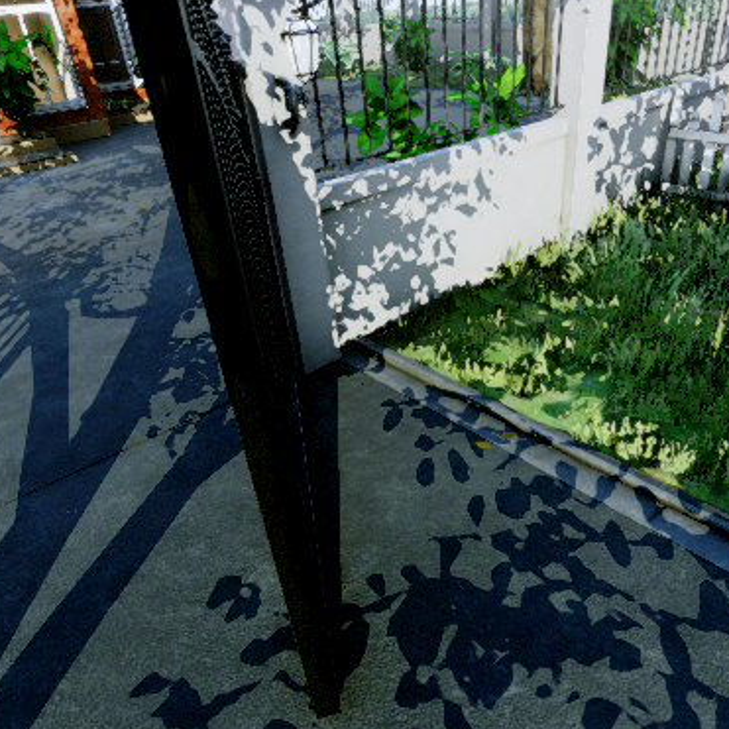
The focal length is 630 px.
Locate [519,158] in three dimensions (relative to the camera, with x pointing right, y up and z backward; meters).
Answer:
(1.42, 1.83, -5.72)

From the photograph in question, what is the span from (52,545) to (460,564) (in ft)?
7.26

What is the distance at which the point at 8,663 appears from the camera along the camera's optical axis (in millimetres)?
2838

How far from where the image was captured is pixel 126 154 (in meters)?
12.6

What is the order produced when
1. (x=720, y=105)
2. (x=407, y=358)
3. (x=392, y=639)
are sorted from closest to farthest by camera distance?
(x=392, y=639) < (x=407, y=358) < (x=720, y=105)

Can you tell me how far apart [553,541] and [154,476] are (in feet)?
7.87

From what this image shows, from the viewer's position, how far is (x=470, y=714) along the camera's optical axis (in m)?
2.35

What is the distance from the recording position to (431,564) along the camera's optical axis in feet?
9.99

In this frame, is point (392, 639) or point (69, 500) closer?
point (392, 639)

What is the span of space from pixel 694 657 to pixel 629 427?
161cm

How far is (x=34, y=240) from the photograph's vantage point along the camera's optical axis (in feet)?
27.4

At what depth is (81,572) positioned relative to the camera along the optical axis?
10.7 feet

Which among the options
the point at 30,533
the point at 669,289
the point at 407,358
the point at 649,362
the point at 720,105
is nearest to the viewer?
the point at 30,533

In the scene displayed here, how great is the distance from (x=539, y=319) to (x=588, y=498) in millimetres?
2192

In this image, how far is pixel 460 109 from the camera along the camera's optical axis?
1400 centimetres

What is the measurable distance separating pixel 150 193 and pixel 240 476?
726 cm

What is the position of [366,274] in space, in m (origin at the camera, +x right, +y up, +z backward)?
(0.04, 0.69, -5.04)

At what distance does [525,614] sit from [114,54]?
22.3 metres

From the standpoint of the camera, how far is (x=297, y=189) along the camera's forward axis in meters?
4.27

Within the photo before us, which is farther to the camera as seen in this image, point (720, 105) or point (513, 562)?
point (720, 105)

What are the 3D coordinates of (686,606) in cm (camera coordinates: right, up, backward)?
(147, -110, -266)

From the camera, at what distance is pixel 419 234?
5264 mm

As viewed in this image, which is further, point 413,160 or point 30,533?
point 413,160
